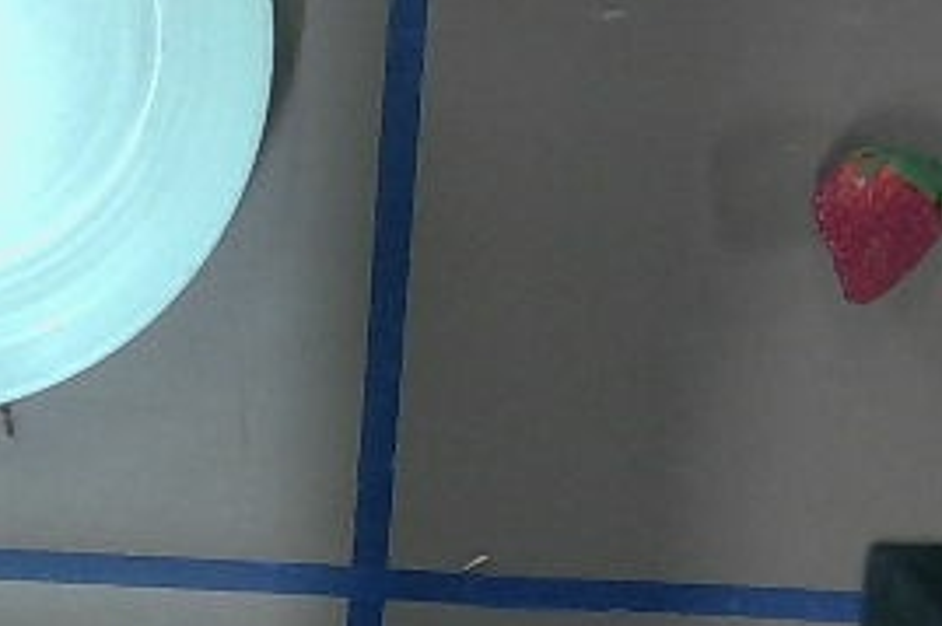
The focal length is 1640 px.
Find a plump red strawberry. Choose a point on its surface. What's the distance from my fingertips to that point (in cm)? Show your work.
Where the fingertips would meet: pixel (362, 584), depth ≈ 15.9 cm
Plump red strawberry: pixel (884, 201), depth ≈ 39.5 cm
Ahead = object depth - fingertip depth = 39.5 - 15.9 = 23.6 cm
Right of the fingertips ≈ 14.3 cm
Down from the fingertips ≈ -3.5 cm
Distance = √(ahead² + right² + down²) = √(23.6² + 14.3² + (-3.5)²) = 27.8 cm
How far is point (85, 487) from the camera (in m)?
0.455
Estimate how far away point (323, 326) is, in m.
0.439
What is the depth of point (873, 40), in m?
0.411
